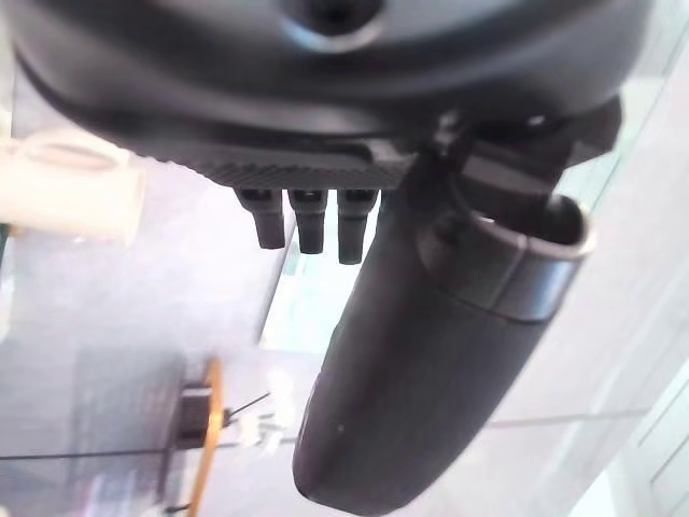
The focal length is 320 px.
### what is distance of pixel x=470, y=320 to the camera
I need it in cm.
approx. 6.2 cm

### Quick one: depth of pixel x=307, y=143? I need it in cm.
approx. 5.8 cm

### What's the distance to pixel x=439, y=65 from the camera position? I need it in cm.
approx. 4.7 cm

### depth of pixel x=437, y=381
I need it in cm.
approx. 7.0 cm

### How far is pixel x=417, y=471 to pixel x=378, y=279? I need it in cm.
approx. 5.5 cm

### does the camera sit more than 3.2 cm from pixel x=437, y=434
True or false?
true

